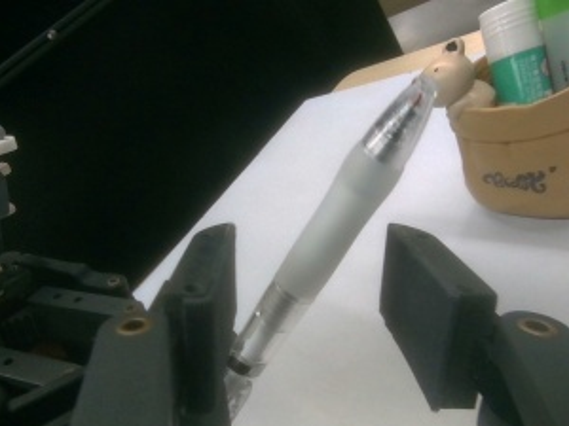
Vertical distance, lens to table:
18.9 cm
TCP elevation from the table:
12.8 cm
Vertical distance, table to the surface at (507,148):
5.4 cm
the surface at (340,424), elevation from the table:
0.0 cm
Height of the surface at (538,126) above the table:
6.4 cm
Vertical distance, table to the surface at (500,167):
4.2 cm
